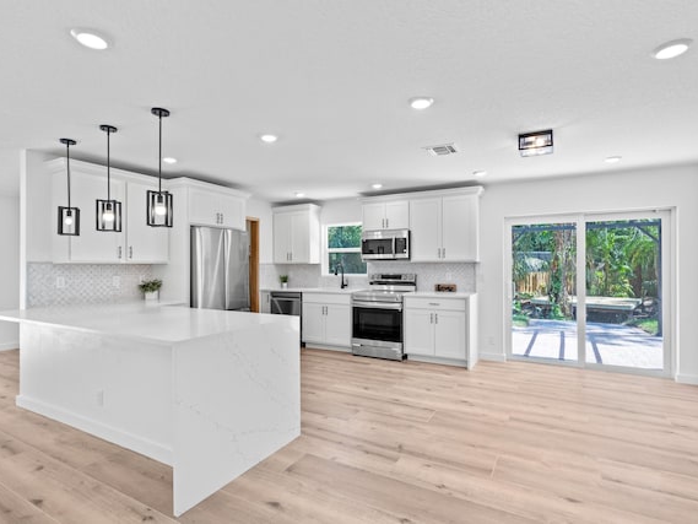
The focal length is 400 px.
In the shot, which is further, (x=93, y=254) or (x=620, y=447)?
(x=93, y=254)

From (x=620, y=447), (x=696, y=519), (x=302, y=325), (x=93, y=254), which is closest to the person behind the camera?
(x=696, y=519)

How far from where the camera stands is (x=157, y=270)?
504 cm

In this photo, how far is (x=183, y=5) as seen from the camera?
1.69m

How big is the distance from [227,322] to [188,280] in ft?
7.61

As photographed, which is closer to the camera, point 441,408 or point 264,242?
point 441,408

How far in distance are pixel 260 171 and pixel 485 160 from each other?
250cm

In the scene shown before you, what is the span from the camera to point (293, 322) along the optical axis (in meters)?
3.01

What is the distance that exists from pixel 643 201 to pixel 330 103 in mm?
3959

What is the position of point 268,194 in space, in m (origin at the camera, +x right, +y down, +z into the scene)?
(-1.24, -1.03, 6.09)

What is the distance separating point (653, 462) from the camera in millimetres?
2609

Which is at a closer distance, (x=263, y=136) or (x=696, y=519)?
(x=696, y=519)

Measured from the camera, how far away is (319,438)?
2.95 meters

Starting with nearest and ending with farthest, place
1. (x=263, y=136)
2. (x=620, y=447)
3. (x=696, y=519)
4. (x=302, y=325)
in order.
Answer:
(x=696, y=519) < (x=620, y=447) < (x=263, y=136) < (x=302, y=325)

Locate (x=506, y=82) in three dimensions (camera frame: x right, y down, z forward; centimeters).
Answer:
(95, -108, 241)

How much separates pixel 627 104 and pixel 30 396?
5.27m

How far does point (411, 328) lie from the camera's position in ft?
17.4

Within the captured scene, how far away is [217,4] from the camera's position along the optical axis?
5.52 ft

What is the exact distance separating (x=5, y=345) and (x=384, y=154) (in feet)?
21.5

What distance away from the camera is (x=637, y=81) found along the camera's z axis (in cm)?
237

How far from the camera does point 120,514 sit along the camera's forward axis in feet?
6.70

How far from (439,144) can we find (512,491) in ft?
8.99

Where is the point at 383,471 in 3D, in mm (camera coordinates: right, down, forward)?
(213, 1301, 2474)
